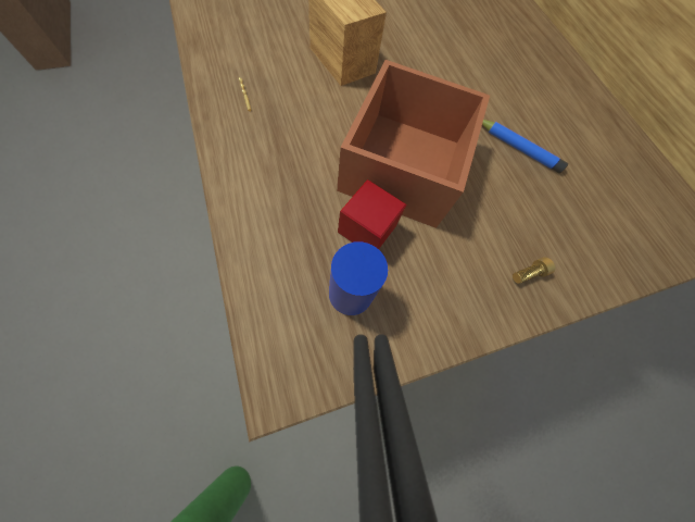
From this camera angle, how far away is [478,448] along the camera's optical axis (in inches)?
34.64

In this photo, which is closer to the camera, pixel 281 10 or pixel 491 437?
pixel 281 10

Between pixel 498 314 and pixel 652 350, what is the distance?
1.19m

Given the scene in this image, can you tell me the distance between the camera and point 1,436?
796 millimetres

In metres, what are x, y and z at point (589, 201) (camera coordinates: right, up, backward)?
(0.292, 0.071, -0.361)

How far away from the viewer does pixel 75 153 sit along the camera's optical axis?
1.14 meters

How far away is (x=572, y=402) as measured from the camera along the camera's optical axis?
0.95m

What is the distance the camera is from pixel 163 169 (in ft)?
3.75

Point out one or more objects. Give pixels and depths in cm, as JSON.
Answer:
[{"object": "bin", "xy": [414, 138], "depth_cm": 37.1}, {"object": "block", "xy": [370, 215], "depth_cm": 27.6}, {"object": "cylinder", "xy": [356, 277], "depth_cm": 22.4}, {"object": "bolt", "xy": [535, 270], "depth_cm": 30.3}, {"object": "marker", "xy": [526, 146], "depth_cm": 37.0}]

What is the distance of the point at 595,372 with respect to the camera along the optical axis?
3.253 ft

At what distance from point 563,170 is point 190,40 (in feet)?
1.68

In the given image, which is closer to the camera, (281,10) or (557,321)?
(557,321)

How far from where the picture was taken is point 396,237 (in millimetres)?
321

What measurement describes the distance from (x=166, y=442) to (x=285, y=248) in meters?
0.84

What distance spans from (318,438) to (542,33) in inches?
40.49

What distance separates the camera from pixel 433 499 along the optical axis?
82.4cm

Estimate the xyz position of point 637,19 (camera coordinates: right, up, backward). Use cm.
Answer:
(44.2, 36.8, -45.6)
